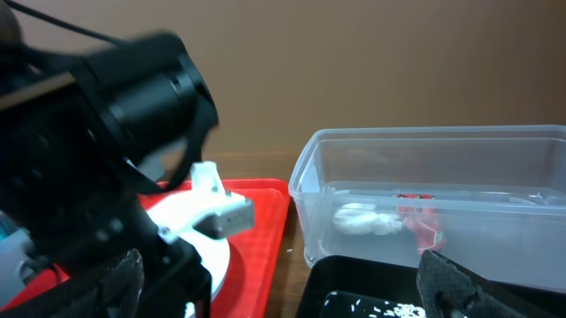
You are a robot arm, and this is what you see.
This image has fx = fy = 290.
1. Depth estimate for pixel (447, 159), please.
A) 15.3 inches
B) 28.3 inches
A
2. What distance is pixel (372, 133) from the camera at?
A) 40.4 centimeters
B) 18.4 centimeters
A
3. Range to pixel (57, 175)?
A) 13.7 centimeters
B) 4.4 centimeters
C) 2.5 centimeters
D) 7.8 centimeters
A
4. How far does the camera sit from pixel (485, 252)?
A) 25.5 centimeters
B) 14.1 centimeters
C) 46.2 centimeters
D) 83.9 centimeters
A
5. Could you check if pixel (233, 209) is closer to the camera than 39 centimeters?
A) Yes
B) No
A
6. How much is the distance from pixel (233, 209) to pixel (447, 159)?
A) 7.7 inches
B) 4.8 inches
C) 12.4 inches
C
